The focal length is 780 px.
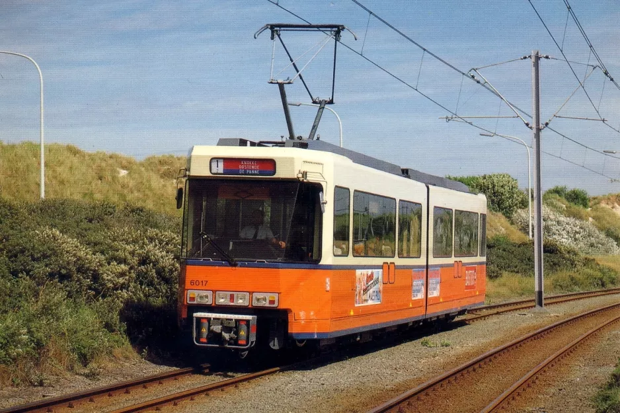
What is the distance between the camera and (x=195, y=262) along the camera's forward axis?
11.6 meters

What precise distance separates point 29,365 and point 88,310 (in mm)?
2459

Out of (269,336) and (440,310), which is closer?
(269,336)

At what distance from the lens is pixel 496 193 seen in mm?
79125

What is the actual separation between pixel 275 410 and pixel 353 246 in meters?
3.97

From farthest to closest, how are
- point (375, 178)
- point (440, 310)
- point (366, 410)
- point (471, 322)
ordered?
1. point (471, 322)
2. point (440, 310)
3. point (375, 178)
4. point (366, 410)

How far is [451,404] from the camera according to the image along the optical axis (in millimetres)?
9820

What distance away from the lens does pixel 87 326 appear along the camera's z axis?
12234 millimetres

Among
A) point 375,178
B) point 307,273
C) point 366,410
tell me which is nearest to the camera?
point 366,410

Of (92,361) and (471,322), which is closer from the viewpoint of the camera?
(92,361)

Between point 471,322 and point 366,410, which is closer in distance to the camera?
point 366,410

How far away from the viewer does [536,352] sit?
49.6 feet

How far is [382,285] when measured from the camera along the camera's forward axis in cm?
1380

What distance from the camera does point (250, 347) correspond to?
11281 mm

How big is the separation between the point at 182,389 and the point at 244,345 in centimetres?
130

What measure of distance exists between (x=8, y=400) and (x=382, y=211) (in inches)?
275

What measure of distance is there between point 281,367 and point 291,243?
205 cm

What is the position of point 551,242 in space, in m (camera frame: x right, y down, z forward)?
(14.87, 2.20, 48.19)

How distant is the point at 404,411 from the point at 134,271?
7957 mm

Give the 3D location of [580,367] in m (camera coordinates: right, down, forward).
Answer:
(4.60, 2.75, 13.34)

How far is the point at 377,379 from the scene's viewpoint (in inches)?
453

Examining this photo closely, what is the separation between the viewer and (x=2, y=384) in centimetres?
1003

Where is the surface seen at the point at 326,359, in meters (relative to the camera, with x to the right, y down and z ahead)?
(0.29, 2.60, 13.35)
